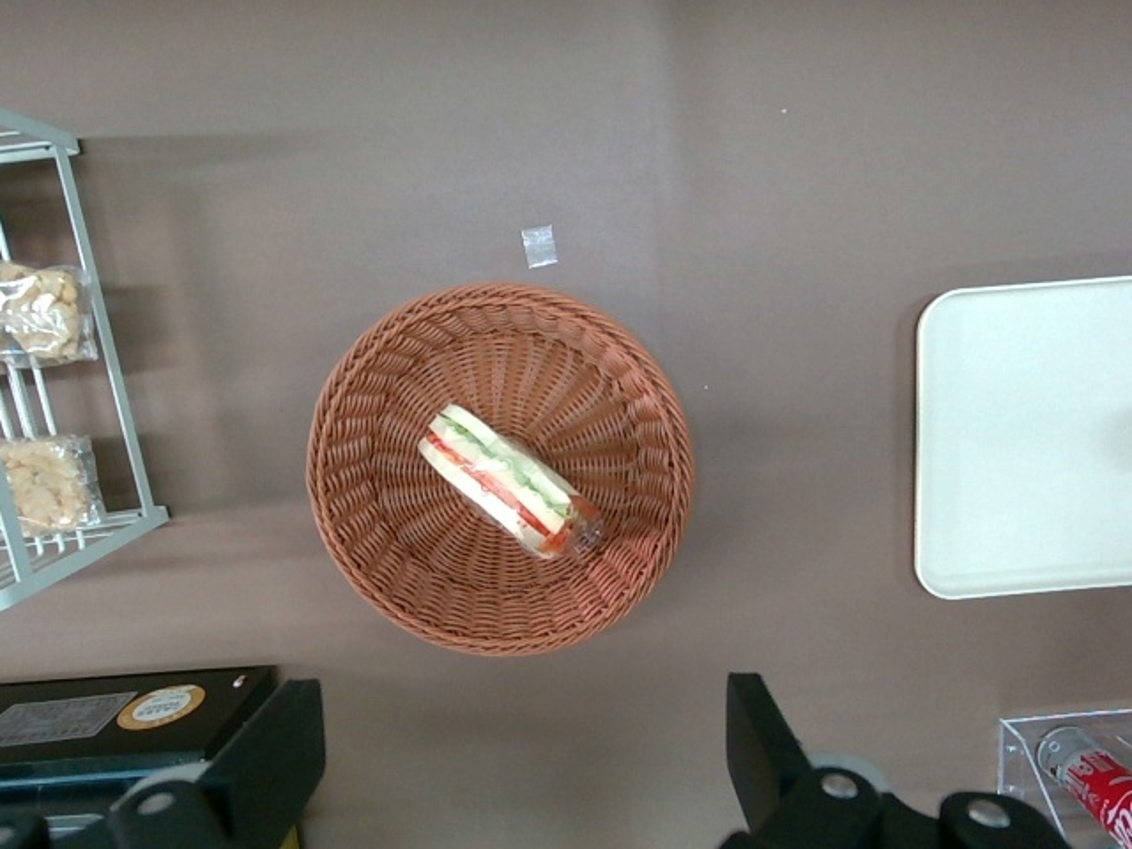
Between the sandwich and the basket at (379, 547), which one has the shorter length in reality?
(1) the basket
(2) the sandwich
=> (2) the sandwich
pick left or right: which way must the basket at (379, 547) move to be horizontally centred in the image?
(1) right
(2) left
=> (1) right
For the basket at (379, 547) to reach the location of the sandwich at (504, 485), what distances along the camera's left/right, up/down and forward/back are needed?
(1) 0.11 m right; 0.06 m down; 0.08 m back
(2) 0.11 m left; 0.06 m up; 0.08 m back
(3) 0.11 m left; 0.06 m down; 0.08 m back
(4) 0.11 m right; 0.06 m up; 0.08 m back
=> (4) 0.11 m right; 0.06 m up; 0.08 m back
